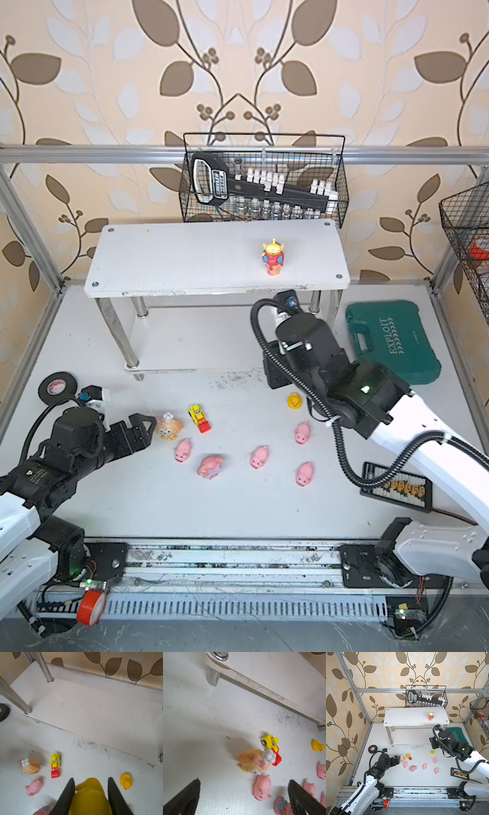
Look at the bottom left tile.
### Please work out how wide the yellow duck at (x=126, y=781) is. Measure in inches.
The yellow duck at (x=126, y=781): about 1.4 inches.

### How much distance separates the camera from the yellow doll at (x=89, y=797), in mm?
The depth is 75 millimeters.

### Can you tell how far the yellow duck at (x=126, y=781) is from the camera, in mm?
Close to 263 millimeters.

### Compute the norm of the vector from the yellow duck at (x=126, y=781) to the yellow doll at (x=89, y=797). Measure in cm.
Around 23.1 centimeters.

